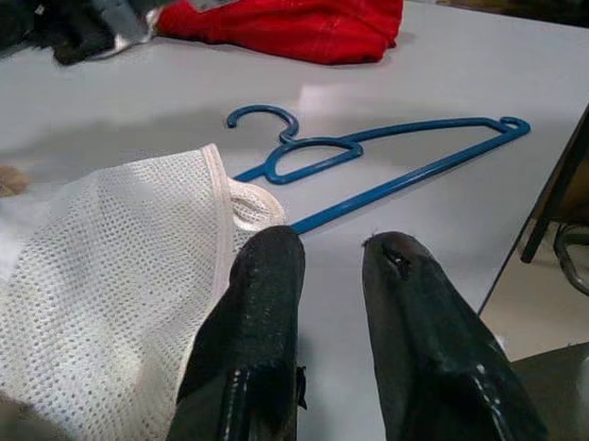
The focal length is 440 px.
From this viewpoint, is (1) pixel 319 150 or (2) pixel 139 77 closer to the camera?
(1) pixel 319 150

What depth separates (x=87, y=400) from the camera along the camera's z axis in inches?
5.59

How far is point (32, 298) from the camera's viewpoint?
16.7 cm

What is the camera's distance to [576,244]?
40.65 inches

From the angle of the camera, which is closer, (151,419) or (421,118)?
(151,419)

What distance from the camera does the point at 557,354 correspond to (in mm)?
304

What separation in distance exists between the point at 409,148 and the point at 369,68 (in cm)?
15.1

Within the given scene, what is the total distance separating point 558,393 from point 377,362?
268 mm

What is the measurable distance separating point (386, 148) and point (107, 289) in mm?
200

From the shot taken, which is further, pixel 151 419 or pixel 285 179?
pixel 285 179

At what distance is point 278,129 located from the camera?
1.059ft

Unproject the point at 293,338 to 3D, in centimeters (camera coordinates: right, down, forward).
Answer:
(0.0, 1.8, 6.7)

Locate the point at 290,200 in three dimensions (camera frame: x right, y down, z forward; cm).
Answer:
(-0.1, -1.2, 25.1)

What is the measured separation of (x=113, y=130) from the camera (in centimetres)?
32.1

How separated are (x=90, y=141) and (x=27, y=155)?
4.1 centimetres

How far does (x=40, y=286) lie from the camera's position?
17.0cm

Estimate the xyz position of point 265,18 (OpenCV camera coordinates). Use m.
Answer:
(-0.031, -0.218, 0.465)

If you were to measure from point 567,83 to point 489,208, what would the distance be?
0.219 m

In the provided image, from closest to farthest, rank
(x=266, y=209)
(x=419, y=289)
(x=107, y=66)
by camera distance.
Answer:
(x=419, y=289) → (x=266, y=209) → (x=107, y=66)

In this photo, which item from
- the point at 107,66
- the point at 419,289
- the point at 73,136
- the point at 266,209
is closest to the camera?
the point at 419,289

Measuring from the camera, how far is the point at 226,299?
0.234 feet

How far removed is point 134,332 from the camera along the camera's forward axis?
16.1 cm

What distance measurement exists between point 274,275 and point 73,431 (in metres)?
0.105
